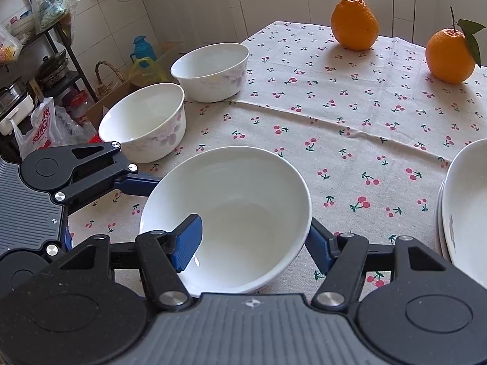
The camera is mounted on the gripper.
How far is the smaller bowl at pixel (x=212, y=79) to the cherry-print cloth at pixel (x=371, y=131) (cm)? approx 19.4 centimetres
I need the width of the smaller bowl at pixel (x=212, y=79). [cm] 8.6 centimetres
Camera-to-cherry-print cloth at pixel (x=371, y=131) range (cm)? That's 27.0 centimetres.
